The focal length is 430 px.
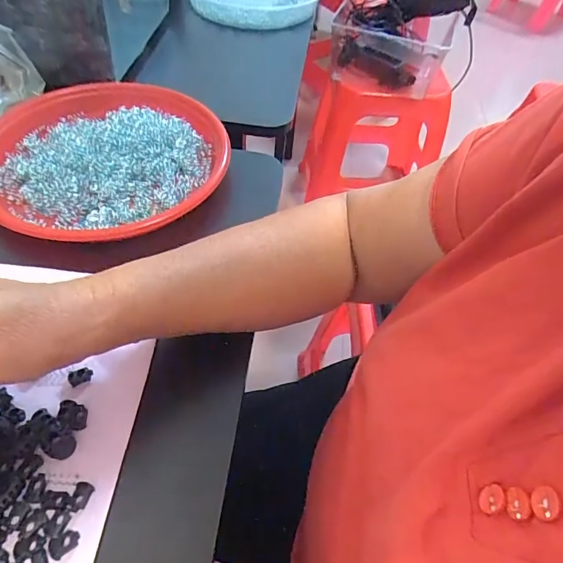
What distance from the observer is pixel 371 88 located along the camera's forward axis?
1.139 meters

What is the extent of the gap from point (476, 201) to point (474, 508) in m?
0.152

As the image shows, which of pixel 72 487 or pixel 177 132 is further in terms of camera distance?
pixel 177 132

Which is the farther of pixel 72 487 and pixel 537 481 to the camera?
pixel 72 487

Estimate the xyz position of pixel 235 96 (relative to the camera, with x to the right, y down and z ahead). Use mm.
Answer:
(-106, -426, 980)

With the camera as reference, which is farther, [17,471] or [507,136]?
[17,471]

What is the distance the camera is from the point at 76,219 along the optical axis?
38.4 centimetres

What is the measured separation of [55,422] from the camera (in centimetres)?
27.9

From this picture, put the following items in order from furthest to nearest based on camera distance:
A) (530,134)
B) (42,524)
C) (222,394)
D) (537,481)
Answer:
(222,394), (42,524), (530,134), (537,481)

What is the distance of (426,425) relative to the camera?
0.225m

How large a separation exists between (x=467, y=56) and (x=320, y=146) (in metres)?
0.477

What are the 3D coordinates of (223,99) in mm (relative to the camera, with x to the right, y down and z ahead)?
(-134, -422, 987)

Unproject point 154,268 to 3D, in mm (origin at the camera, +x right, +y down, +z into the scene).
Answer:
(-76, -8, 256)

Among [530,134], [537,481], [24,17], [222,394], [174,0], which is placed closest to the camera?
[537,481]

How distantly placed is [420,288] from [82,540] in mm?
256

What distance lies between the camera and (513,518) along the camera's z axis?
18.2 cm

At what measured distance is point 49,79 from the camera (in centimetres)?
50.3

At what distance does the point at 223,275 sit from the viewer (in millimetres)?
277

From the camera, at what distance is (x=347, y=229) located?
0.333m

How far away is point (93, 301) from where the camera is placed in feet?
0.747

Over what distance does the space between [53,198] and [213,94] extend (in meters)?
0.659

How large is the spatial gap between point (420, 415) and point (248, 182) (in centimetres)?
34.4

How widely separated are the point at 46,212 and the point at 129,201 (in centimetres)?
7.3
